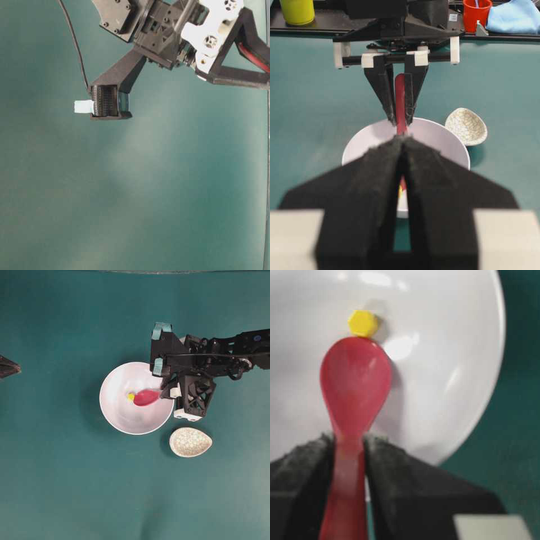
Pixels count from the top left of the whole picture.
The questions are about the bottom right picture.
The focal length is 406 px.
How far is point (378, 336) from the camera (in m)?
0.23
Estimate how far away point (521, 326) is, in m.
0.24
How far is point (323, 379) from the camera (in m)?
0.20
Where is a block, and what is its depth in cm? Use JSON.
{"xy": [362, 324], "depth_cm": 22.6}
